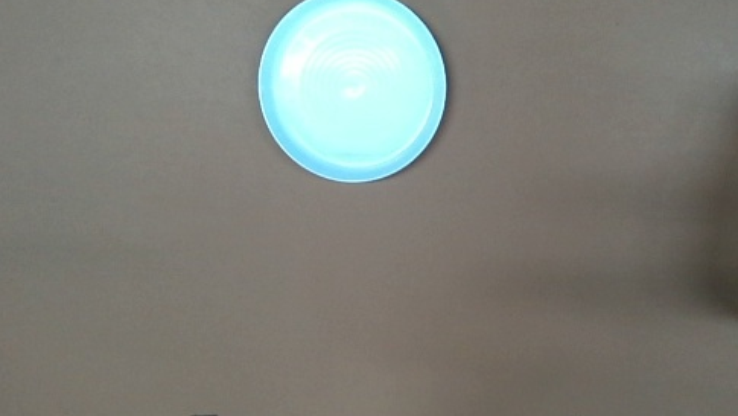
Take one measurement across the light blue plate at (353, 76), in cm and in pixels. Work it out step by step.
Real size ≈ 18.4 cm
Edge pixels: (259, 85), (445, 85)
Apparent size = 445 - 259 = 186 px
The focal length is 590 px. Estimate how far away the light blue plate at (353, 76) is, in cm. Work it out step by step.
Depth = focal length × real size / apparent size = 590 × 18.4 / 186 = 58.4 cm
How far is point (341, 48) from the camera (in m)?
0.58
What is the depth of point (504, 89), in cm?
58.6
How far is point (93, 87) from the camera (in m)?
0.61
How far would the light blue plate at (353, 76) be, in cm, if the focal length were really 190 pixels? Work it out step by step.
Depth = focal length × real size / apparent size = 190 × 18.4 / 186 = 18.8 cm
